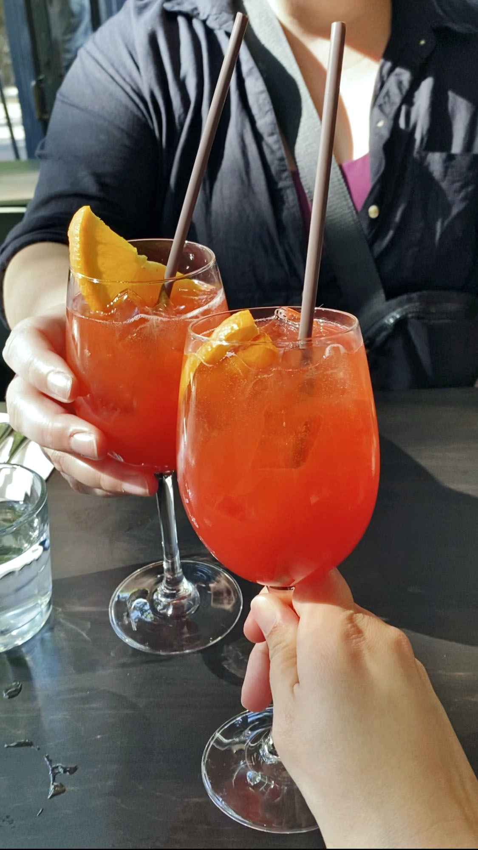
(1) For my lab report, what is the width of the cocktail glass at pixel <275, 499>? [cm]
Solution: 7.8 centimetres
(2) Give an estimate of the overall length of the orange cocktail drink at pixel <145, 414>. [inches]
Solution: 8.7 inches
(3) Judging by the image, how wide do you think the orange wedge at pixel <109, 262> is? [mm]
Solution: 33 millimetres
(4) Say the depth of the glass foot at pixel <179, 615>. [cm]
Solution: 51.0 centimetres
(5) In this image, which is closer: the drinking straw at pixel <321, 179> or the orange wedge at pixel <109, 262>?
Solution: The drinking straw
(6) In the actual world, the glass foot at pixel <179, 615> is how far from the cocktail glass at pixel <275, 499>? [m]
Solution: 0.169 metres
